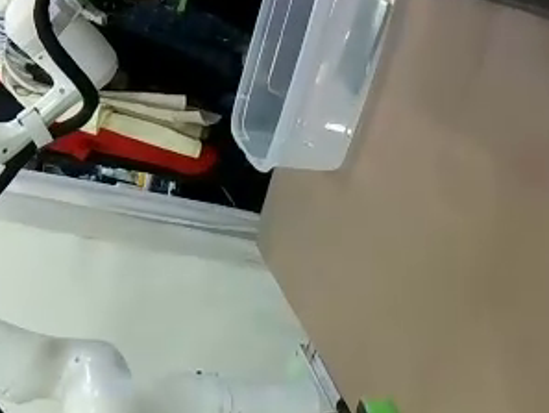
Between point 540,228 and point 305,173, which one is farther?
point 305,173

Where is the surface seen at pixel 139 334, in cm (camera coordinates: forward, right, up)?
(209.6, -43.1, -41.4)

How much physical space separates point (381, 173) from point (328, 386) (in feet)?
1.485

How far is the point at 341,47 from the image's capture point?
2.400 ft

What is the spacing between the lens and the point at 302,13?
2.758 ft

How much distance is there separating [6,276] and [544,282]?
1786 millimetres

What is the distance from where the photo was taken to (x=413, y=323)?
0.605 m

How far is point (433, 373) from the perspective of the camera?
0.555 m

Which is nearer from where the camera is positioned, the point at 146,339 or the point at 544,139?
the point at 544,139

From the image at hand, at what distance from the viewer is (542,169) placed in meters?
0.478

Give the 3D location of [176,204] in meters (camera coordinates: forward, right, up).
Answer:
(2.414, -0.356, 0.007)

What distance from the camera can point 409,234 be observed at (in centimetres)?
64.4

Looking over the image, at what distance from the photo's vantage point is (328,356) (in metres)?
0.752

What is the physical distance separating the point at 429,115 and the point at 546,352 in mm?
283

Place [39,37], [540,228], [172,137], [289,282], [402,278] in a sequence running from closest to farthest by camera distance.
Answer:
[540,228] → [402,278] → [39,37] → [289,282] → [172,137]

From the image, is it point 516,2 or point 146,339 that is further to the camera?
point 146,339

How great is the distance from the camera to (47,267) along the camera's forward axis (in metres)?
1.949

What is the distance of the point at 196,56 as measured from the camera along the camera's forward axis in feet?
6.315

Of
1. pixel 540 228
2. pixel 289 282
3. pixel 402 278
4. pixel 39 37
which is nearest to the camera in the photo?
pixel 540 228

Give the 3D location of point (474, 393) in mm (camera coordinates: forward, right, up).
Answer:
(498, 161, -144)

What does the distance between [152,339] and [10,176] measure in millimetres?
1308

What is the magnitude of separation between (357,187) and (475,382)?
317 mm

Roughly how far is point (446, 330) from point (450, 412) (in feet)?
0.231
